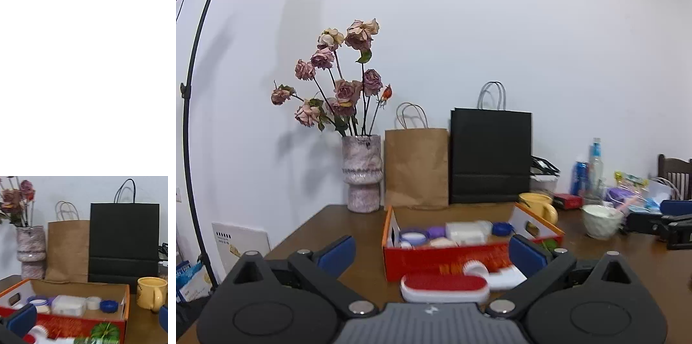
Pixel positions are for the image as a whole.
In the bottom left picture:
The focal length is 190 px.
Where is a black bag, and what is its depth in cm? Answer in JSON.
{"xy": [123, 243], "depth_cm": 66.6}
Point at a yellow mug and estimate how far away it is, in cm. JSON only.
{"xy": [151, 293], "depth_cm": 53.3}
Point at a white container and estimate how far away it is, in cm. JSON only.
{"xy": [69, 305], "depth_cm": 49.5}
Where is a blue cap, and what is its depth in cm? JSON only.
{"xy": [109, 306], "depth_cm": 52.9}
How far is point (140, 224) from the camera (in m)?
0.638
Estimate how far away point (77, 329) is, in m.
0.363
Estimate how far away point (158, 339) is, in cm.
38.8
